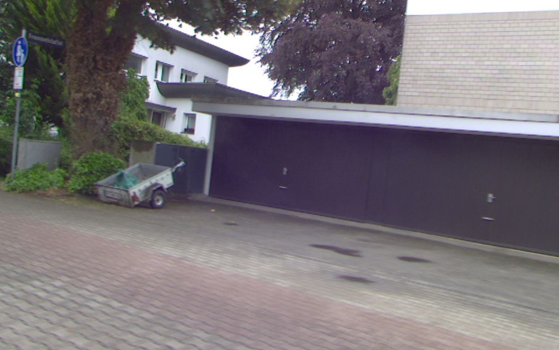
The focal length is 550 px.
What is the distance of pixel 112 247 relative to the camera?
7074 mm

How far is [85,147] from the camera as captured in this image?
1215cm

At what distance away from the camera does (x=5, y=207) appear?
30.8 ft

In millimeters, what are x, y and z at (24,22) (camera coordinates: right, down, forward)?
(-8095, -4690, 18075)

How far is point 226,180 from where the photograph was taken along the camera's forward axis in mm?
15076

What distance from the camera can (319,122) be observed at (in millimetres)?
13414

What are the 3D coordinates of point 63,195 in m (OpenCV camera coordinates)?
(-4.42, 0.40, 11.60)

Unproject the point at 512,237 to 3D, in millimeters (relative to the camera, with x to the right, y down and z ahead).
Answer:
(4737, 1218, 10930)

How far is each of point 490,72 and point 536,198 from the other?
7045 millimetres

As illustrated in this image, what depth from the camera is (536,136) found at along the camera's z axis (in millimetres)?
10214

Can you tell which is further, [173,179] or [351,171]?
[351,171]

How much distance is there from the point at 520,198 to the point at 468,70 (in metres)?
7.21

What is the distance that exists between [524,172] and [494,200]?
81 cm

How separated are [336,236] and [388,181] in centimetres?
279

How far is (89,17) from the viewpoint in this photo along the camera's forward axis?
12557mm

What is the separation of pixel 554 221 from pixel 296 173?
238 inches

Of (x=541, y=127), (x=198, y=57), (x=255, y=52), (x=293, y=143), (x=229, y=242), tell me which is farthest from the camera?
(x=255, y=52)

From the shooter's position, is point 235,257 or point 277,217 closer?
point 235,257

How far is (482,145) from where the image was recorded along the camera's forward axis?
37.2 feet

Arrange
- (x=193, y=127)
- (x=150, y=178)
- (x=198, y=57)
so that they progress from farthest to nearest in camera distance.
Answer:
(x=198, y=57) → (x=193, y=127) → (x=150, y=178)

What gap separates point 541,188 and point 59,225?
8762 millimetres

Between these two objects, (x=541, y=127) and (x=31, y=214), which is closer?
(x=31, y=214)

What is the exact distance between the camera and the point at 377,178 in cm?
1256
